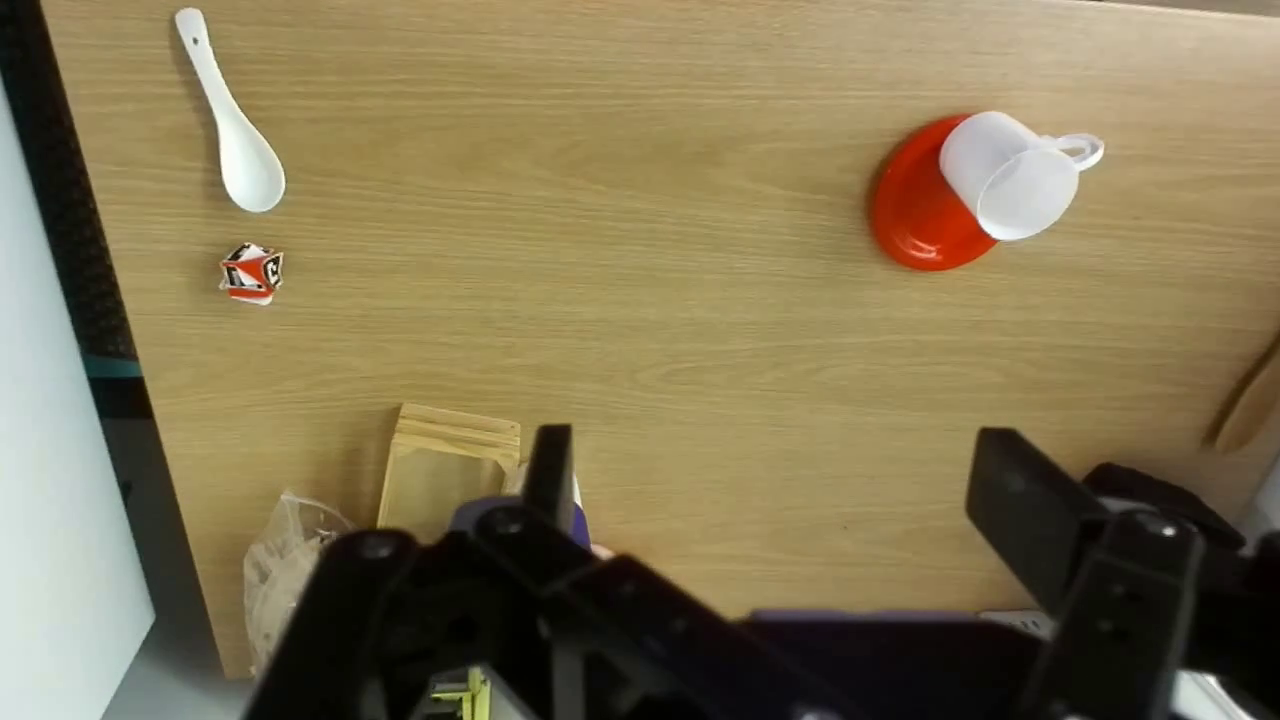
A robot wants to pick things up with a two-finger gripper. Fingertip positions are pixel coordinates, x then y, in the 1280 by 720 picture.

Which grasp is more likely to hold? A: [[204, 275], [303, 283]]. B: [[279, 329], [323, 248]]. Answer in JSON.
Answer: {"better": "A", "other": "misses"}

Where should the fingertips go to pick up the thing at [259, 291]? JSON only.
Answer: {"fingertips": [[221, 243], [293, 296]]}

